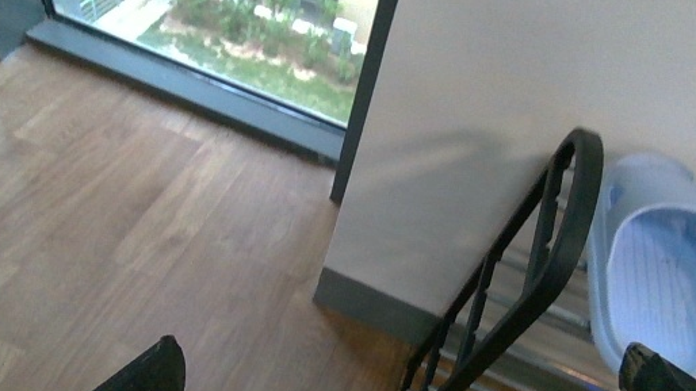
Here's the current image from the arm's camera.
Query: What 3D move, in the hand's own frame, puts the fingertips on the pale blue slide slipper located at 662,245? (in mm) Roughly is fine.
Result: 248 millimeters right, then 153 millimeters down, then 302 millimeters forward.
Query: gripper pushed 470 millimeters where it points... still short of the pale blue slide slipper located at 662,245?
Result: No.
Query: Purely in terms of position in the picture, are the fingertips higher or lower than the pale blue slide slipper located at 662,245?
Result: Lower.
